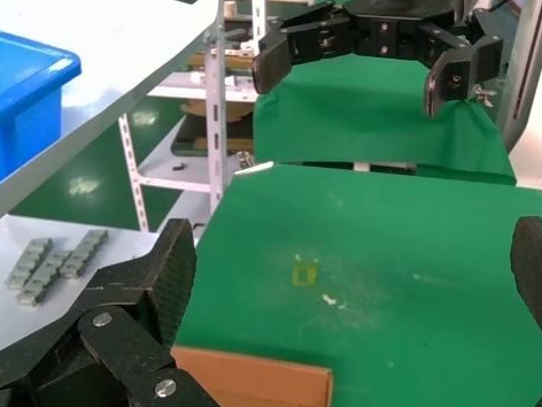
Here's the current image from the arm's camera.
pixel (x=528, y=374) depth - 21.3 inches
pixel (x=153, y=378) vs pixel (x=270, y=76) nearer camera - pixel (x=153, y=378)
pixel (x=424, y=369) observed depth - 21.6 inches
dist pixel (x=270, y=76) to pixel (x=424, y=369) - 15.6 inches
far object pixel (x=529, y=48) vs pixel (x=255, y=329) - pixel (x=529, y=48)
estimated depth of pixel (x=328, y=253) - 28.3 inches
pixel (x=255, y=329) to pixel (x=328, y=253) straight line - 6.8 inches
